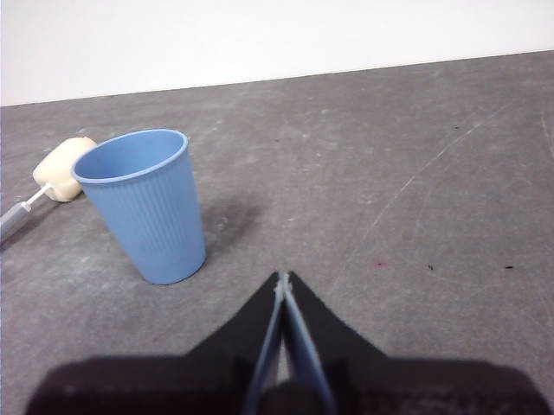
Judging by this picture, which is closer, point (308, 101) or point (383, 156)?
point (383, 156)

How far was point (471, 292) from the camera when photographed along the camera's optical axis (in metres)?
0.27

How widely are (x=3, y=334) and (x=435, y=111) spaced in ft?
1.71

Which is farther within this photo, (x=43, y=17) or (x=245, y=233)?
(x=43, y=17)

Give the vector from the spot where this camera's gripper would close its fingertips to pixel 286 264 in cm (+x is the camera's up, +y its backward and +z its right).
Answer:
(-2.2, -18.3, 0.3)

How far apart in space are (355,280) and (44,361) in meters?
0.23

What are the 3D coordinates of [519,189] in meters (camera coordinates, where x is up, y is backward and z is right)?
(0.015, -0.349, 0.210)

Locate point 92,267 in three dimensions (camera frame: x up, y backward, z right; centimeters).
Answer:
(-5.5, -35.4, -17.3)

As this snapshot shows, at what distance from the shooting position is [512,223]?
1.034ft

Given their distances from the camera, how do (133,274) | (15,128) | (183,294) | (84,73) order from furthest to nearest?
(84,73) > (15,128) > (133,274) > (183,294)

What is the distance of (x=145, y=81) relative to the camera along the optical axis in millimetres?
798

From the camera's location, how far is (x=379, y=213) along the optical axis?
35.3 cm

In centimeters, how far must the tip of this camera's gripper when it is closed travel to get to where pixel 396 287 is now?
17.0

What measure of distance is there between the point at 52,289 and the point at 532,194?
0.42m

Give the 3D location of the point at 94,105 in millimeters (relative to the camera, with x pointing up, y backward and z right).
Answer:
(203, -784, -378)

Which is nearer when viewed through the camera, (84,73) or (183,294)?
(183,294)

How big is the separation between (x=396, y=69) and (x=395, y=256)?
0.49m

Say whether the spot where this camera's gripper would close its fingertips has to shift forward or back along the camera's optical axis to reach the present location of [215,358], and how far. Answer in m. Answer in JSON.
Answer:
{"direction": "back", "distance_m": 0.076}

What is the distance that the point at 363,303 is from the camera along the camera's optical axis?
0.894 feet

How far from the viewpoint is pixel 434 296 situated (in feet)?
0.88

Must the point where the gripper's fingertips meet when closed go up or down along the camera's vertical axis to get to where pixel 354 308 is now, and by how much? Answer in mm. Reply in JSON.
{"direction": "down", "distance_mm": 45}

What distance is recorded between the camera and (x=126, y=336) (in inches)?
11.08

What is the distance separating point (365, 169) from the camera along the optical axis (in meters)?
0.42

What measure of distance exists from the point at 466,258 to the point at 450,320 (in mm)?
60

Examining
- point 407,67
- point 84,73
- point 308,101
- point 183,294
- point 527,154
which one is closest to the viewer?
point 183,294

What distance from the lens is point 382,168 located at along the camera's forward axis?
0.42 meters

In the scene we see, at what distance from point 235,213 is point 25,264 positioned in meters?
0.20
